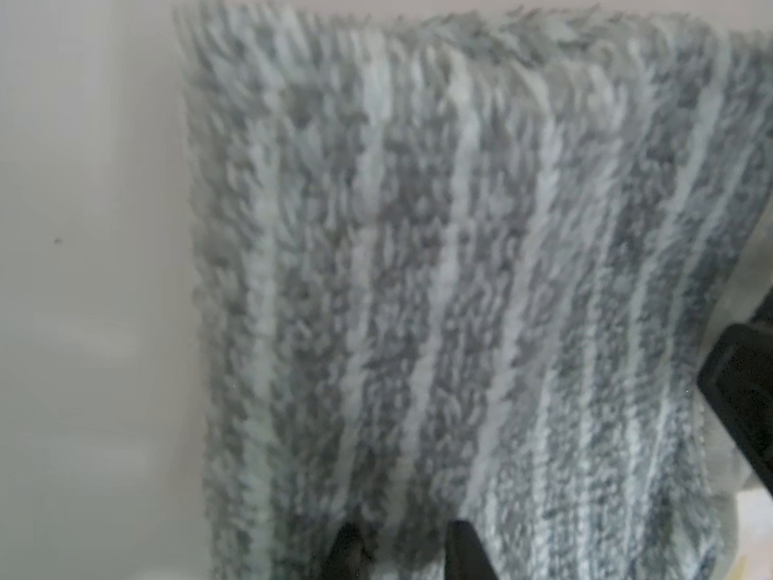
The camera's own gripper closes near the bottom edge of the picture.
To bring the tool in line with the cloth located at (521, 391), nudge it right.
